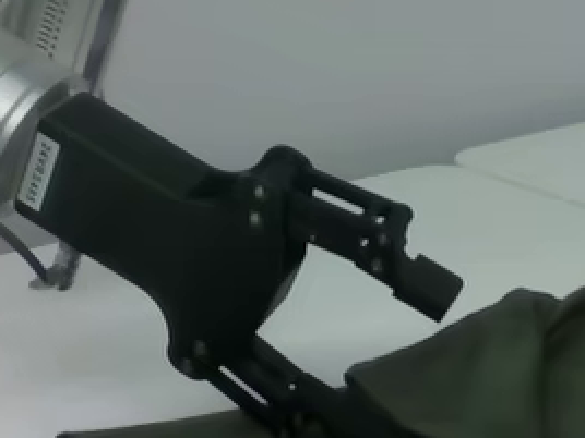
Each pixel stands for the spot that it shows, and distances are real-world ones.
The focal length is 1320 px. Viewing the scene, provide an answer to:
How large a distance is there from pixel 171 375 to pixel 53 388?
50 mm

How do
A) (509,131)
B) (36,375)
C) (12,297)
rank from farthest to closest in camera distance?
(509,131) → (12,297) → (36,375)

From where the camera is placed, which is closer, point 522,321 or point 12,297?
point 522,321

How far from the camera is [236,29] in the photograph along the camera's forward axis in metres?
0.864

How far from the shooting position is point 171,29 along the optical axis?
0.849 m

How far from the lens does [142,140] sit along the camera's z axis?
469 mm

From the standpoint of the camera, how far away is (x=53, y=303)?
26.94 inches

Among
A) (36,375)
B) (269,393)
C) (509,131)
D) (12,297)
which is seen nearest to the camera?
(269,393)

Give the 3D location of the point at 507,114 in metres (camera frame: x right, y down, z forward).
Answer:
(0.156, -0.076, 0.949)

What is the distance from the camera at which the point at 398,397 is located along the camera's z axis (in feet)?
1.602

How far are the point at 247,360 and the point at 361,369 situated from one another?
0.181ft

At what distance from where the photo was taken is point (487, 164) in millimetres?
864

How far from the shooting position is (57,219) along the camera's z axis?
0.472 metres

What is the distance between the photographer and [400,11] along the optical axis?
2.955 feet

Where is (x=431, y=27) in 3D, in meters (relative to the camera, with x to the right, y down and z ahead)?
(0.096, -0.134, 0.911)

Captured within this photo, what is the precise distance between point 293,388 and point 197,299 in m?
0.048

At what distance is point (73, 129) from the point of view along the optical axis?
1.522 ft

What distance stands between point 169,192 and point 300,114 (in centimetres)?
44.7

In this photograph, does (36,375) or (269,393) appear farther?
(36,375)

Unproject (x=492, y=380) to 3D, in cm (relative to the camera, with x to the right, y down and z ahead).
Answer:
(7.6, 6.2, 50.1)

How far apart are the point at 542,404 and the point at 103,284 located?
0.296 meters

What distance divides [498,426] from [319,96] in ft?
1.498

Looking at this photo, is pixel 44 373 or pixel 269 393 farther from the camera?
pixel 44 373
